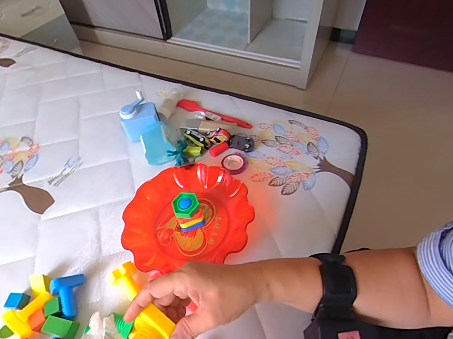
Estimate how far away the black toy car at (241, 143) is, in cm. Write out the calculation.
Edges: (228, 140), (253, 147)
Physical size ~ 5.8 cm
Size in the image = sqrt((253 - 228)**2 + (147 - 140)**2) = 26 px
Focal length ~ 270 px
Distance from the camera = focal length * physical size / size in the image = 270 * 5.8 / 26 = 60.2 cm
